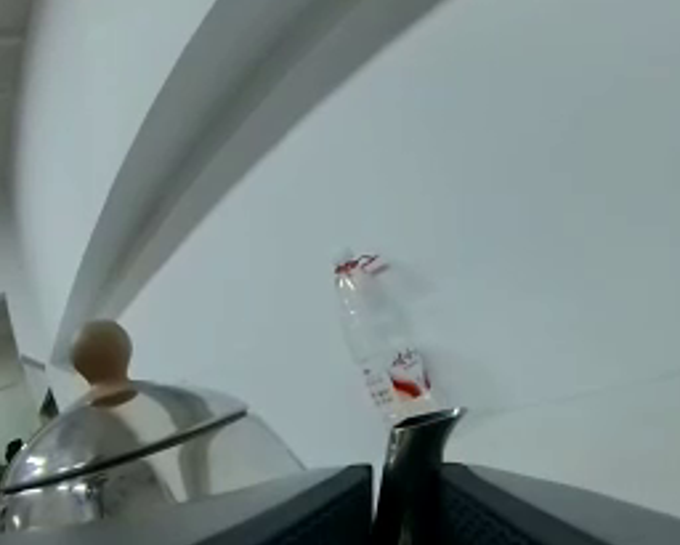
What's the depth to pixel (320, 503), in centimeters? 8.7 cm
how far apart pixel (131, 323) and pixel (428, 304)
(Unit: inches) 54.6 in
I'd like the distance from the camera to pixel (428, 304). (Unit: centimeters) 58.3 cm
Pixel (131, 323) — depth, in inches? 61.6 in
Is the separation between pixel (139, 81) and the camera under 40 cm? no
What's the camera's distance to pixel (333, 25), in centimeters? 60.2 cm
